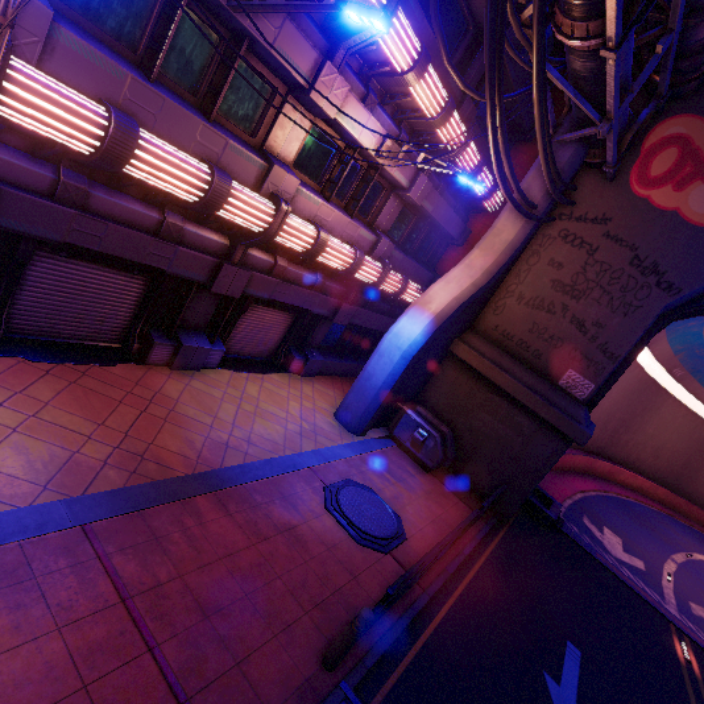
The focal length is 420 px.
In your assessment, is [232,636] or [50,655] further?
[232,636]

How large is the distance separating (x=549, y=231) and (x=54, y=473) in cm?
1466

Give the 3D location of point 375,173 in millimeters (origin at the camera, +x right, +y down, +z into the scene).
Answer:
(682, -5018, 12076)

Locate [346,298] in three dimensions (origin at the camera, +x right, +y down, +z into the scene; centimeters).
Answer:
(-17, -180, 1450)

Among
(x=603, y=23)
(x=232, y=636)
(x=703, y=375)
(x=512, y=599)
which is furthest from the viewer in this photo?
(x=703, y=375)

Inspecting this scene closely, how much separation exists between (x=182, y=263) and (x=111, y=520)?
5345 millimetres

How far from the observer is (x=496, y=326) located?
14.7 meters

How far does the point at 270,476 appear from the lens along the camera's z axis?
29.3 ft

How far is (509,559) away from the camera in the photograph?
38.5 feet

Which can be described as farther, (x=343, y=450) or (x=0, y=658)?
(x=343, y=450)

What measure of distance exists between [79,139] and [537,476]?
45.7 feet

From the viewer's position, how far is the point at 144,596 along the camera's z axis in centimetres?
542

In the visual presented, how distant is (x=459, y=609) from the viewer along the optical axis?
28.4ft

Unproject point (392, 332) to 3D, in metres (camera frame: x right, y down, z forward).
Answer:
(1.23, -0.55, 12.56)

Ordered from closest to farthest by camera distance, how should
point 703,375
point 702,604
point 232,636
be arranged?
point 232,636
point 702,604
point 703,375

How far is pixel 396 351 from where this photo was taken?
12352mm

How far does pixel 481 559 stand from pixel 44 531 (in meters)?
9.75

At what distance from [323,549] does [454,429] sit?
8.13 metres

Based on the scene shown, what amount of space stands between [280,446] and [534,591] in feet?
26.0

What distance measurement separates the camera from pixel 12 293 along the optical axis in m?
7.81

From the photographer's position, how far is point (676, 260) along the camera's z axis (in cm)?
1208

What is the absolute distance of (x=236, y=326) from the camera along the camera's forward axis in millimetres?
12359
